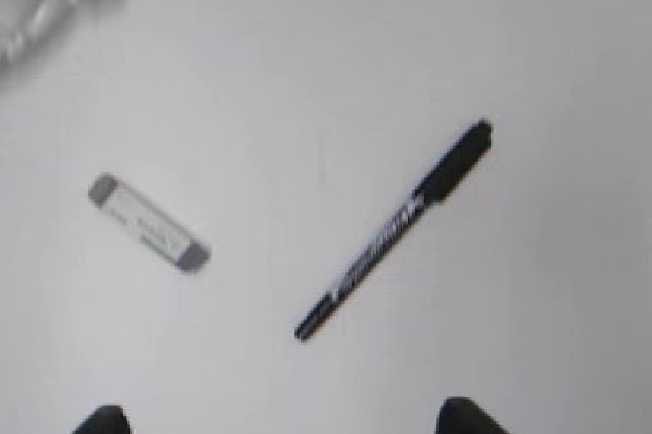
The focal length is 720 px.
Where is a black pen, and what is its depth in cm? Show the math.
Position in the image: (472, 145)
Opposite edges: (298, 338), (490, 126)
Size in the image = sqrt((490 - 298)**2 + (338 - 126)**2) = 286 px
Actual size ~ 13.4 cm
Distance = focal length * actual size / size in the image = 720 * 13.4 / 286 = 33.7 cm
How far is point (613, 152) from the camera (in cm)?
34.0
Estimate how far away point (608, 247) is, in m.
0.34
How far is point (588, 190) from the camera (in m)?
0.34
